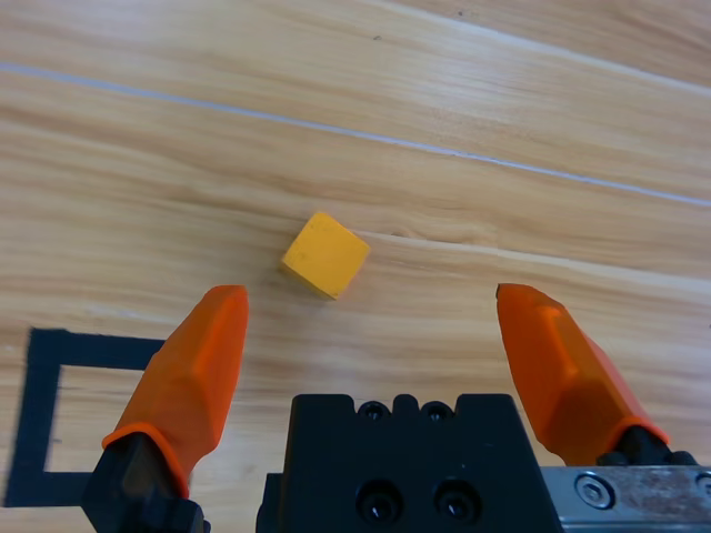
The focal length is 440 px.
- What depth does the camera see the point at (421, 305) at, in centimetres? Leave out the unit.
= 30.8
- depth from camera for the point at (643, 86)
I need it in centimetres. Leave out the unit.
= 35.8
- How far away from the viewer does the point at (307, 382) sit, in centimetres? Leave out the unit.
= 28.8
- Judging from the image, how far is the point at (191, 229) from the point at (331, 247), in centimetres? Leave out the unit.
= 9.4
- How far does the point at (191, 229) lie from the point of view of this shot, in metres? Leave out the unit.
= 0.278
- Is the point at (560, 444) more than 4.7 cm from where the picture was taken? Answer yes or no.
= Yes.
